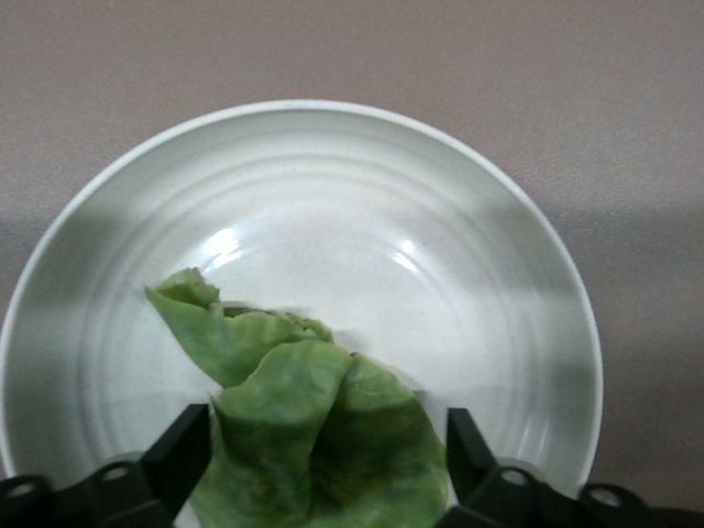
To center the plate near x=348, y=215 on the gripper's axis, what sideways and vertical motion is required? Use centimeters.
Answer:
0.8 right, 8.2 up
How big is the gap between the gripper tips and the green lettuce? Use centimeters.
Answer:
1.5
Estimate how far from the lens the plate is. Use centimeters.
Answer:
15.1
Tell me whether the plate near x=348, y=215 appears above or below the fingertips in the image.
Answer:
above
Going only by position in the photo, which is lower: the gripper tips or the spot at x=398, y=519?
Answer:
the spot at x=398, y=519
